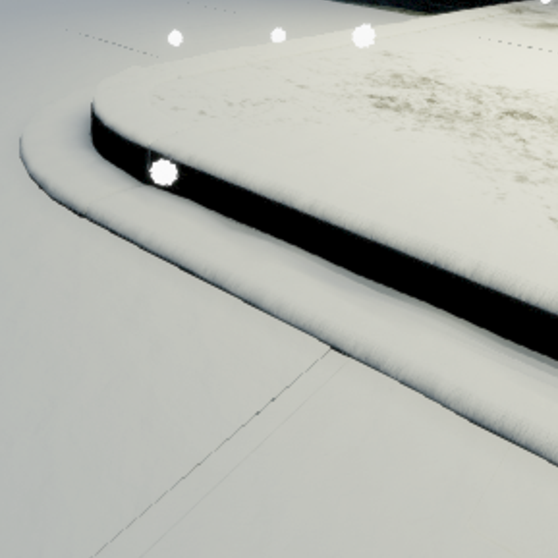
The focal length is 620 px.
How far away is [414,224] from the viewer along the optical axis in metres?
2.45

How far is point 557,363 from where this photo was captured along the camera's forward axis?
2212 mm

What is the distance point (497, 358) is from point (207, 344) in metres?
0.94

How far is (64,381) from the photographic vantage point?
180 centimetres

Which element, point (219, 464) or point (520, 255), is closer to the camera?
point (219, 464)

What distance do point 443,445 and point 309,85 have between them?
9.66 ft

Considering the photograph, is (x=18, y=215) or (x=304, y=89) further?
(x=304, y=89)

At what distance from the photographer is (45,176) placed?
2.85m

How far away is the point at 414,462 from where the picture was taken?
5.92 ft

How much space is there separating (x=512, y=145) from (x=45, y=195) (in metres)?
2.54

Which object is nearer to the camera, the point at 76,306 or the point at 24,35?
the point at 76,306

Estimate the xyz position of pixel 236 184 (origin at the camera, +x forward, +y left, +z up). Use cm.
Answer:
(267, 20, 41)

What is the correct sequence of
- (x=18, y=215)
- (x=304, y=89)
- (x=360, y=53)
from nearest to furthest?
(x=18, y=215), (x=304, y=89), (x=360, y=53)

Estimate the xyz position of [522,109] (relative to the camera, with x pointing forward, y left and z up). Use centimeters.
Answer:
(436, -155, 113)

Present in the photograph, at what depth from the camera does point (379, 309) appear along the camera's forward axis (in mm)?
2308

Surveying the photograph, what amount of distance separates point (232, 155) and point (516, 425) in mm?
1593

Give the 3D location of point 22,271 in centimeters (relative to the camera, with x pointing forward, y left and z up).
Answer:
(226, 100, 3)

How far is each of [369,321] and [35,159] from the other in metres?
1.91

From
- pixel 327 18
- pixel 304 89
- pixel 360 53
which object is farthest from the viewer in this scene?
pixel 327 18

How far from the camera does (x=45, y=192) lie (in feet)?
9.32

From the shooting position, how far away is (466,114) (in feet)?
13.4

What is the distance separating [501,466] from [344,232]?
0.99 meters

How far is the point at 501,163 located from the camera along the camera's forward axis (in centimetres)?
336
